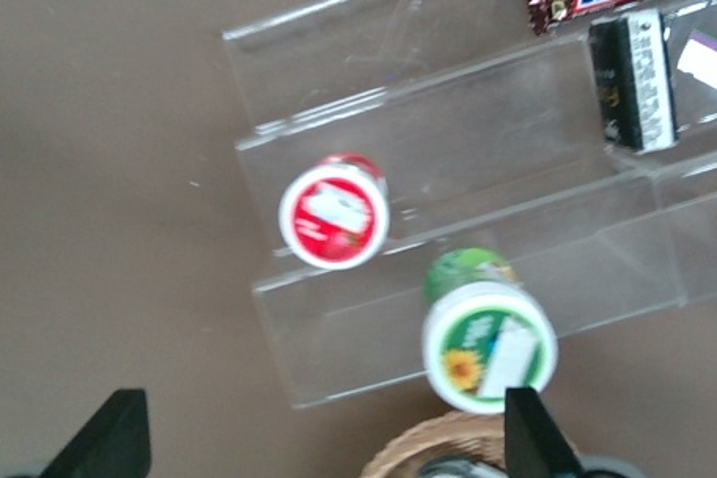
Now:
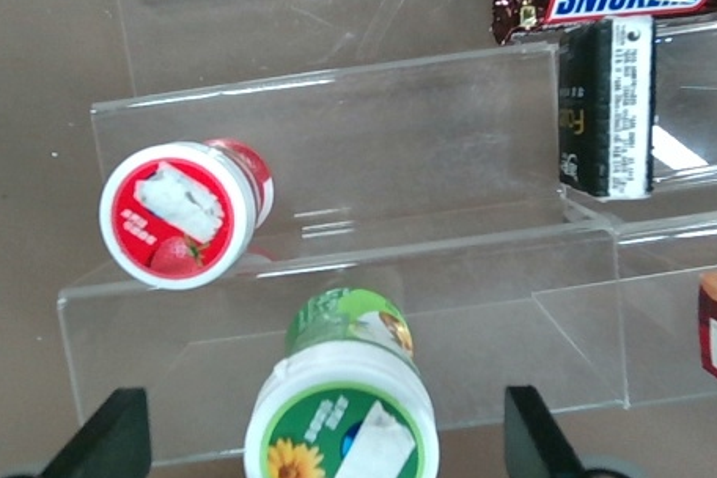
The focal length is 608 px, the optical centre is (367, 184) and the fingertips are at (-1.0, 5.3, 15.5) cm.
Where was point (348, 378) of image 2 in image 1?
[485, 304]
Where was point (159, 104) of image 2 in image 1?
[288, 135]
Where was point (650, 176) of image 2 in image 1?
[674, 129]
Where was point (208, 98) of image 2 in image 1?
[324, 124]
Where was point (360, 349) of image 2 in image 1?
[487, 285]
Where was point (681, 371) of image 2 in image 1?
out of view
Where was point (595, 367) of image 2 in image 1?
[653, 278]
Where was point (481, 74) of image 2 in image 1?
[530, 68]
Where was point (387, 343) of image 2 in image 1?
[502, 280]
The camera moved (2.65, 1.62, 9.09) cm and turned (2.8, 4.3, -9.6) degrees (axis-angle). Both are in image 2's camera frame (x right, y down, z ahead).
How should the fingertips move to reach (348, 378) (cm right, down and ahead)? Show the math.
Match in image 1: (485, 304)
Lens distortion: small
Without the rotation = (485, 304) rotated by (-2.8, -4.3, 9.6) degrees = (415, 348)
Parallax in x = 415 - 348 = 67 px
Pixels from centre = 415 - 367 = 48 px
Depth = (focal length * move right - pixels from centre * move ahead) / parallax = (608 * 2.65 - 48 * 9.09) / 67 = (1611.2 - 436.32) / 67 = 1174.88 / 67 = 17.5 cm
Right of the camera = (x - centre x) * depth / focal length = (348 - 367) * 17.5 / 608 = -0.5 cm
Down from the camera = (y - centre y) * depth / focal length = (378 - 184) * 17.5 / 608 = 5.6 cm
From the fingertips = (right, down, depth) - fingertips = (-0.5, 5.6, 17.5) - (-1.0, 5.3, 15.5) = (0.5, 0.3, 2.0) cm
Would the fingertips close on that exact spot? no
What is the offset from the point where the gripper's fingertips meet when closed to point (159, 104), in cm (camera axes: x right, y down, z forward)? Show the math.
Match in image 1: (288, 135)
Lens distortion: small
Without the rotation = (288, 135) rotated by (-2.8, -4.3, 9.6) degrees = (249, 148)
Parallax in x = 249 - 159 = 90 px
Pixels from centre = 249 - 367 = -118 px
Depth = (focal length * move right - pixels from centre * move ahead) / parallax = (608 * 2.65 - (-118) * 9.09) / 90 = (1611.2 - (-1072.62)) / 90 = 2683.82 / 90 = 29.8 cm
Right of the camera = (x - centre x) * depth / focal length = (159 - 367) * 29.8 / 608 = -10.2 cm
Down from the camera = (y - centre y) * depth / focal length = (104 - 184) * 29.8 / 608 = -3.9 cm
From the fingertips = (right, down, depth) - fingertips = (-10.2, -3.9, 29.8) - (-1.0, 5.3, 15.5) = (-9.2, -9.2, 14.3) cm
Would the fingertips close on that exact spot? no
